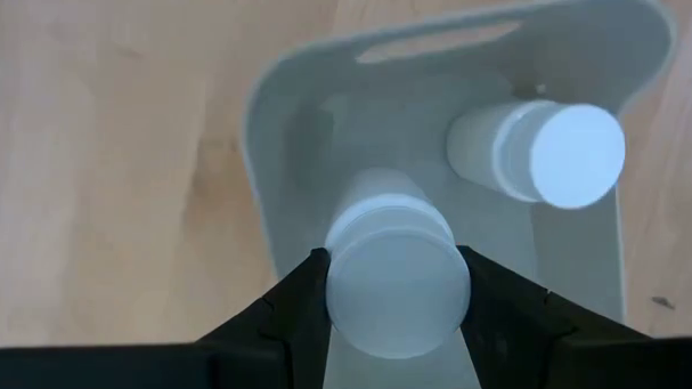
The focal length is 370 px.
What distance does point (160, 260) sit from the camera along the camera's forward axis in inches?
7.00

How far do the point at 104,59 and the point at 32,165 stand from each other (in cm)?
5.6

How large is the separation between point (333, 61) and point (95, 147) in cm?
11.3

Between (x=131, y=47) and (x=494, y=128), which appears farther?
(x=131, y=47)

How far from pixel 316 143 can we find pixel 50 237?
0.128 metres

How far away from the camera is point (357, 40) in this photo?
0.162m

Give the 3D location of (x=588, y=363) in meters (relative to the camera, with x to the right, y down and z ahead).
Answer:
(0.034, 0.023, 0.050)

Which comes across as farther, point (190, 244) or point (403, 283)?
point (190, 244)

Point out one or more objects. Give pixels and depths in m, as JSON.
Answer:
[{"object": "basket", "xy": [499, 240], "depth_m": 0.199}]

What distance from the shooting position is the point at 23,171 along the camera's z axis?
6.38 inches

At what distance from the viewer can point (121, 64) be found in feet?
0.527

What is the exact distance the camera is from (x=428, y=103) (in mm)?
180

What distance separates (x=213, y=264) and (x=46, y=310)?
7.8 cm

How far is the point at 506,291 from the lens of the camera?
0.244 feet

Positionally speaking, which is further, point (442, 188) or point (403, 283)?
point (442, 188)

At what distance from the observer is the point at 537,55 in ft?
0.560

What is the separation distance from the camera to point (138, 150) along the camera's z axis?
0.168 metres

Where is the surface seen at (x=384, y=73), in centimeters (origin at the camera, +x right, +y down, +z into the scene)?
(1.8, -5.7, 17.3)
